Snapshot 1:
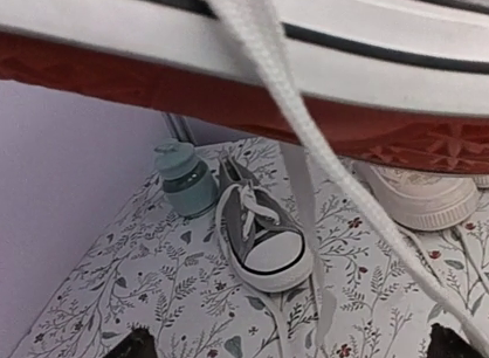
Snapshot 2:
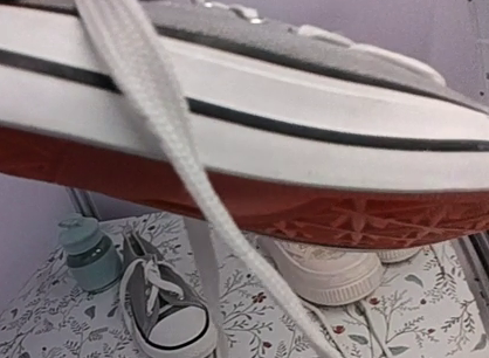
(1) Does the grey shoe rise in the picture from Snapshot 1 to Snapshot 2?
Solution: no
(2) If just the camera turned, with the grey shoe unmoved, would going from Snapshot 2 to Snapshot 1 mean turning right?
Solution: no
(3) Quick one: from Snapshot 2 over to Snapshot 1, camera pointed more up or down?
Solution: down
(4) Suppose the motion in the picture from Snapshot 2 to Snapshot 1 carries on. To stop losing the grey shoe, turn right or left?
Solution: right
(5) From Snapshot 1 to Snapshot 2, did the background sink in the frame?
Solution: yes
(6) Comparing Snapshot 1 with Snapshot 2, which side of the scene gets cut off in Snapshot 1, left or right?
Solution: right
